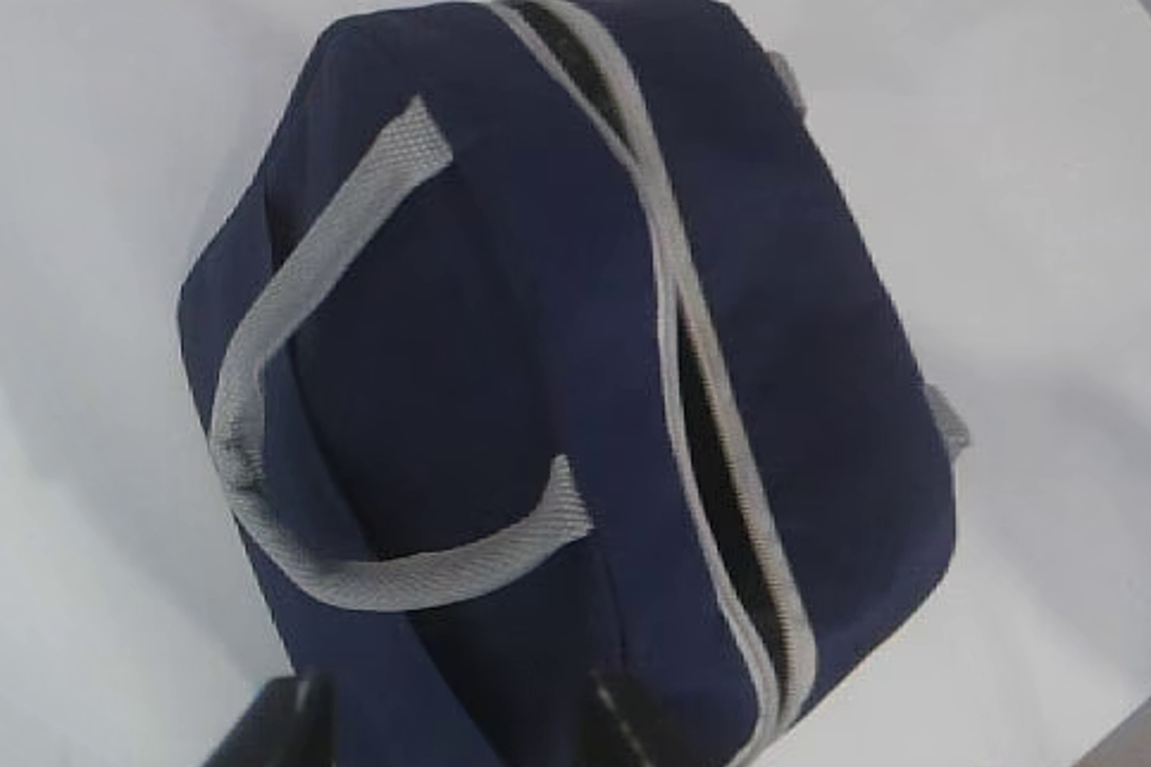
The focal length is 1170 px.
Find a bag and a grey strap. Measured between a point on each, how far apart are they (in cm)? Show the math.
Bag: pixel (554, 365), depth ≈ 28.5 cm
Grey strap: pixel (411, 151), depth ≈ 29.6 cm
Offset across the image ≈ 6.5 cm
Depth offset = 29.6 − 28.5 = 1.1 cm
Straight-line distance = √(offset across the image² + depth offset²) = √(6.5² + 1.1²) = 6.6 cm
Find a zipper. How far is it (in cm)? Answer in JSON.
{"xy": [758, 599], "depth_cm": 30.7}
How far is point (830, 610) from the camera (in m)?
0.317
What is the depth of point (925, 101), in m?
0.677
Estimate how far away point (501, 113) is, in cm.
30.0
